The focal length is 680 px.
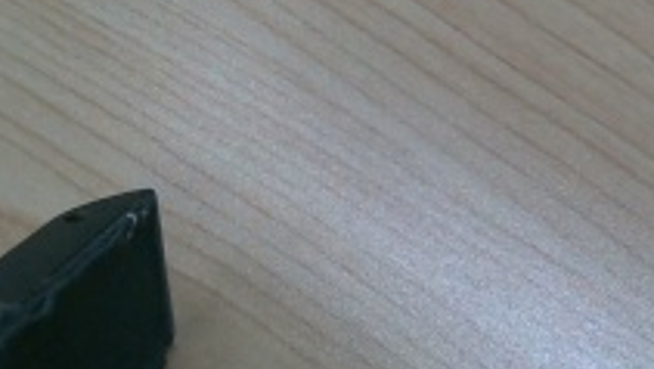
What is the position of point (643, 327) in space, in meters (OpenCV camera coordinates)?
(0.046, 0.021, 0.093)

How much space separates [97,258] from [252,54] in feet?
0.194

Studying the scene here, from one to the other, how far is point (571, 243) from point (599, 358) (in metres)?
0.018

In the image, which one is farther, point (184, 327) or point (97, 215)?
point (184, 327)

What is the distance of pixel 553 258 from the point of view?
9.9 centimetres

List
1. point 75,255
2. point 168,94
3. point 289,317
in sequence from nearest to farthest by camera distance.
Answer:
point 75,255
point 289,317
point 168,94

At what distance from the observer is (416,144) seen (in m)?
0.111

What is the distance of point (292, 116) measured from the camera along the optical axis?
11.7cm

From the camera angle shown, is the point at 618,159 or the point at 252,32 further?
the point at 252,32

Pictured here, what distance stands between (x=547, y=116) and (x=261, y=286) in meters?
0.054

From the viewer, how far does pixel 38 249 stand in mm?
75

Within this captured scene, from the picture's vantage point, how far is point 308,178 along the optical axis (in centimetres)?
11.1

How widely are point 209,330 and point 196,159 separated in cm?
2.9

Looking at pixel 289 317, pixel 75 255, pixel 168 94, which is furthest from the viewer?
pixel 168 94

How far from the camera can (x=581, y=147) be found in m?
0.107

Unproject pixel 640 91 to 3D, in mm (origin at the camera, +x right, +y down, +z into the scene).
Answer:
(54, -16, 109)

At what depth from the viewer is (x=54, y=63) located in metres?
0.129

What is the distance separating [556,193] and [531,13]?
37 mm

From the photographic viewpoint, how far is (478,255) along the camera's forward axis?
101mm

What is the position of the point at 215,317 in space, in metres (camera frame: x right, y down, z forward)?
(-0.016, 0.020, 0.103)

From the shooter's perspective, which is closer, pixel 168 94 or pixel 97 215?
pixel 97 215

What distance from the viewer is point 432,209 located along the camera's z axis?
106 millimetres
